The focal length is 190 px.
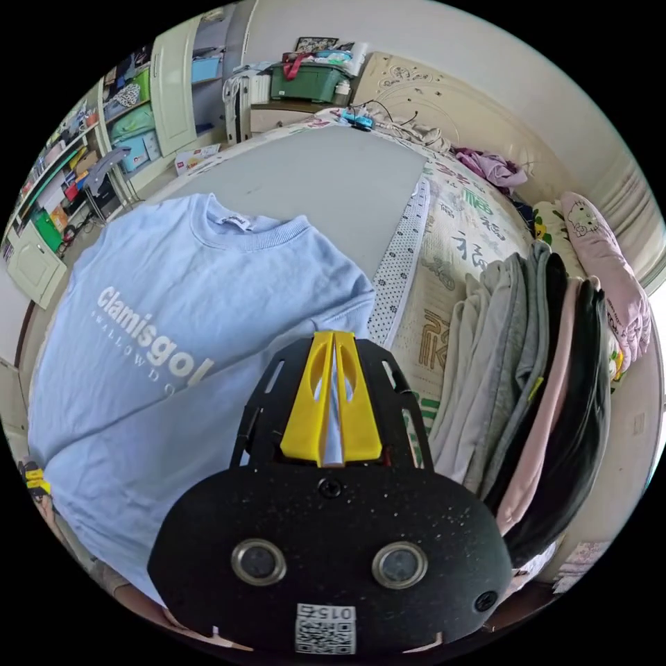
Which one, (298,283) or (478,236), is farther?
(478,236)

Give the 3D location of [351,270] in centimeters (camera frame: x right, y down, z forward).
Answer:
(2.6, -8.9, 25.7)

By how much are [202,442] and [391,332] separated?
0.866 feet

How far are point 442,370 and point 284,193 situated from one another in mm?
433

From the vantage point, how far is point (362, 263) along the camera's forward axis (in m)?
0.290

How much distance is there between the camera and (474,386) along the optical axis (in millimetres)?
214

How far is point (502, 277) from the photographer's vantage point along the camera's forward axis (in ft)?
0.755

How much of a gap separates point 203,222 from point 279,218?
0.442 feet

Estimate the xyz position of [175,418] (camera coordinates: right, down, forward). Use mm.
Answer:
(-169, 89, 159)

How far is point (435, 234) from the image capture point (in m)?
0.374

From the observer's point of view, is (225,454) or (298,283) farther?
(298,283)

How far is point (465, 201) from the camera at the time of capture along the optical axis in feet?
1.766

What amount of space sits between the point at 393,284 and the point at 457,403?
0.198 m

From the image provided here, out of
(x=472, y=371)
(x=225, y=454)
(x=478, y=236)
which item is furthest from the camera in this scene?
(x=478, y=236)

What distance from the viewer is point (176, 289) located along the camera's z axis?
212 millimetres

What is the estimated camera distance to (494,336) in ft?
0.713

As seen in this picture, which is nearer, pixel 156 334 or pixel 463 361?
pixel 156 334

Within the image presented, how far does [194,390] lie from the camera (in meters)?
0.175

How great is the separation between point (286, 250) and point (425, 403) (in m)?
0.286

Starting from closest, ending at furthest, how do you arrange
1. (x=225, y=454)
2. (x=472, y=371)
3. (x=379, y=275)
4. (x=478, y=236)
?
(x=225, y=454) < (x=472, y=371) < (x=379, y=275) < (x=478, y=236)

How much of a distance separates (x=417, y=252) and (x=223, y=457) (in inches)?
16.89

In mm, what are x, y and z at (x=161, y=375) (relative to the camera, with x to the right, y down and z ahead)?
(-198, 46, 173)

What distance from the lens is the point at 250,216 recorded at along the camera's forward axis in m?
0.278
